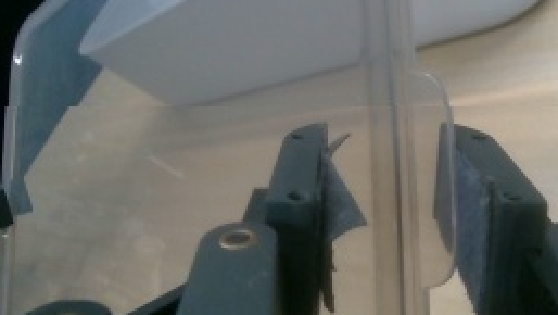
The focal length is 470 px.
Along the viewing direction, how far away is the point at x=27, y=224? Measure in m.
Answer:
0.344 m
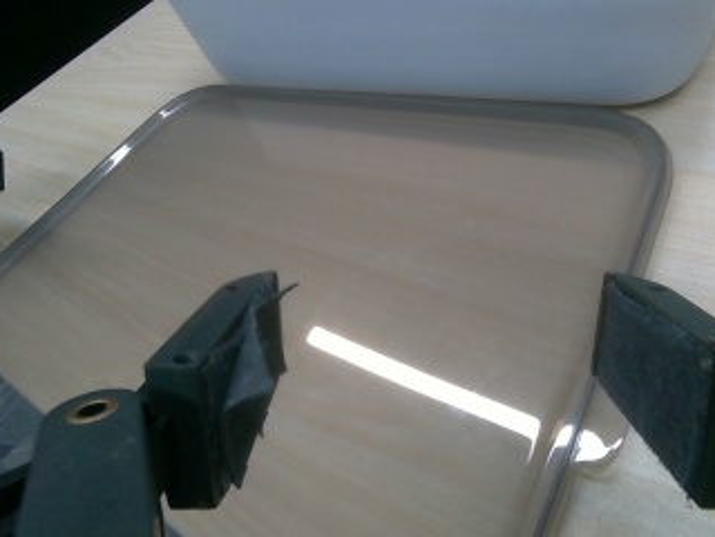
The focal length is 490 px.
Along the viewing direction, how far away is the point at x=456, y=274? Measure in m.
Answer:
0.182 m
